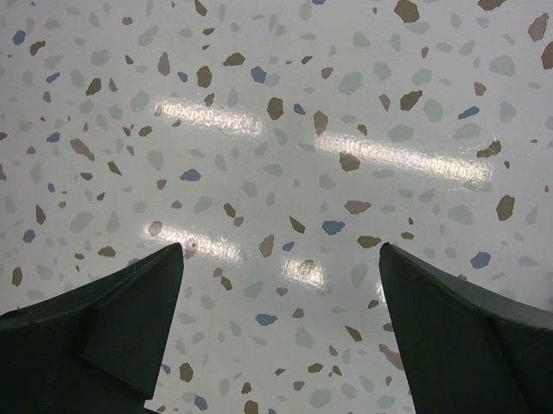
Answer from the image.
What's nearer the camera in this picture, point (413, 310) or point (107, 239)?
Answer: point (413, 310)
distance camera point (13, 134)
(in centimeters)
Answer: 33.6
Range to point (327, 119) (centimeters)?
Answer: 28.5
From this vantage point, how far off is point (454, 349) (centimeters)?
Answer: 8.5
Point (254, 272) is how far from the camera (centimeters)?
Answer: 30.4
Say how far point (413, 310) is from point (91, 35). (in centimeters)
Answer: 36.2
